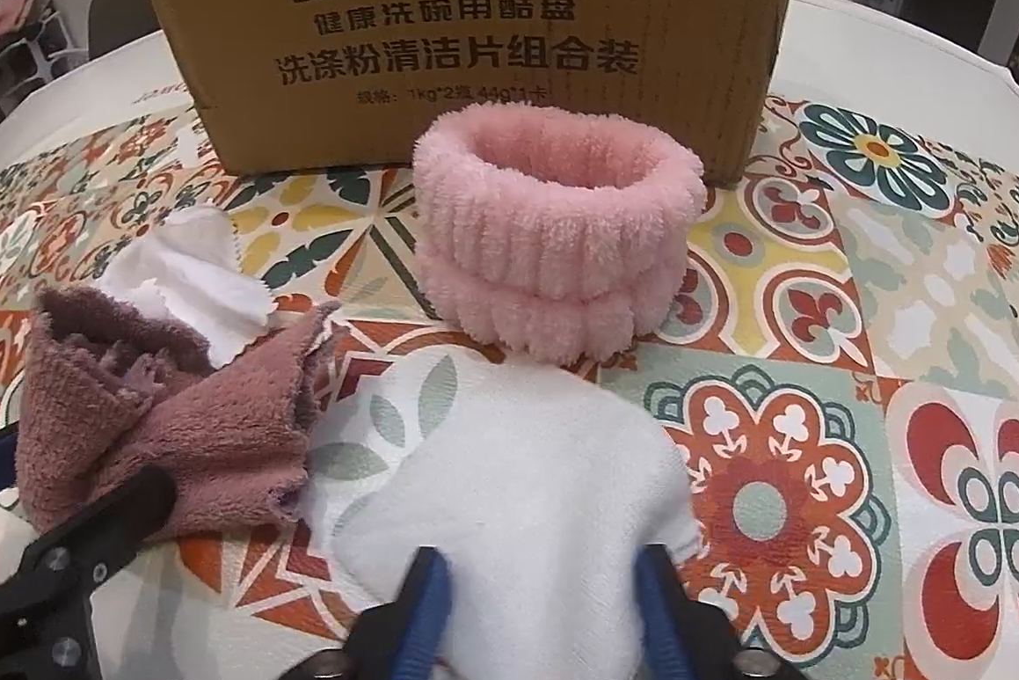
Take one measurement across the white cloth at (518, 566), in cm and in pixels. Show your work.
Actual span ≈ 8.0 cm
Endpoints: (449, 663), (635, 406)
Span in pixels = √((635 - 449)² + (663 - 406)²) = 317 px
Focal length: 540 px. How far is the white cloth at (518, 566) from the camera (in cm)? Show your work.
Depth = focal length × actual span / span in pixels = 540 × 8.0 / 317 = 13.6 cm
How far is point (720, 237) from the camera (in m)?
0.180
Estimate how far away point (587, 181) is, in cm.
14.3
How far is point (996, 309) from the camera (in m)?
0.167
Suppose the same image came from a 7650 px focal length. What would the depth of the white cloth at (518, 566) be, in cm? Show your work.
Depth = focal length × actual span / span in pixels = 7650 × 8.0 / 317 = 193.1 cm
